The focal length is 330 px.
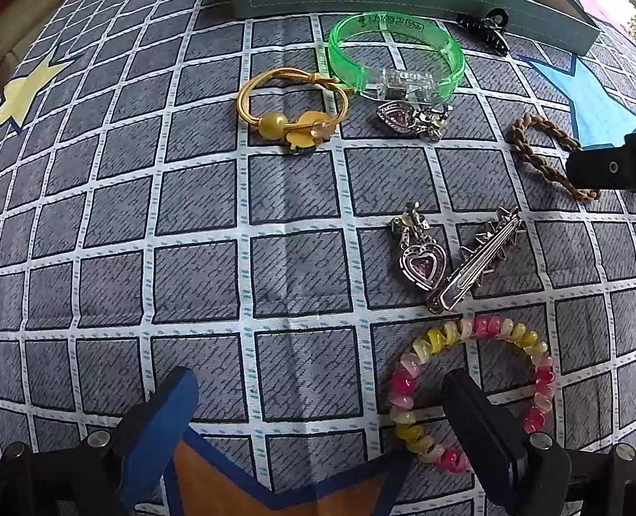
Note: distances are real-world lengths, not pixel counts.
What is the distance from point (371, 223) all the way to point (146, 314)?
100 millimetres

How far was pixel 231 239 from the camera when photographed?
13.1 cm

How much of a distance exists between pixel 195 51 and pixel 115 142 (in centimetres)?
7.7

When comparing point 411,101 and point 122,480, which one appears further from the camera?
point 411,101

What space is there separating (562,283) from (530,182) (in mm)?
52

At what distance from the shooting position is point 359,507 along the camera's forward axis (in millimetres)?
99

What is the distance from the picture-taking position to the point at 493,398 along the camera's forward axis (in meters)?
0.11

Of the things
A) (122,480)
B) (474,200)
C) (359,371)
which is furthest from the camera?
(474,200)

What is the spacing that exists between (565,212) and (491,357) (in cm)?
8.6

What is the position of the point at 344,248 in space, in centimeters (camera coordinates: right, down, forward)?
(1.0, -0.4, 12.8)

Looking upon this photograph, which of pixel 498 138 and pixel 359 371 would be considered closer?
pixel 359 371

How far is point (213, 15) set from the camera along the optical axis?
0.18 meters

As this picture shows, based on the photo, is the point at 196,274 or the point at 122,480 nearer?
the point at 122,480

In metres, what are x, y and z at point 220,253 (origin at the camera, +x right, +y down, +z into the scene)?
(-0.039, -0.002, 0.129)

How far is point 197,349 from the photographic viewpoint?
0.12 meters

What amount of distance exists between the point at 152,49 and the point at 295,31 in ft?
0.33

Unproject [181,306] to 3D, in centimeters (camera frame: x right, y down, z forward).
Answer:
(-5.4, 1.9, 12.3)

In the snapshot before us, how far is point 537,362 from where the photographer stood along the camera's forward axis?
0.359 ft

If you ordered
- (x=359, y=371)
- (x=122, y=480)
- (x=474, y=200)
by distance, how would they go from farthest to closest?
(x=474, y=200) → (x=359, y=371) → (x=122, y=480)

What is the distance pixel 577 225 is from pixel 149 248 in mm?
204

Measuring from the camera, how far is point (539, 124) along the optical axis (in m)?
0.15

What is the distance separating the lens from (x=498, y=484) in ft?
0.20

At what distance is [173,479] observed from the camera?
0.10m
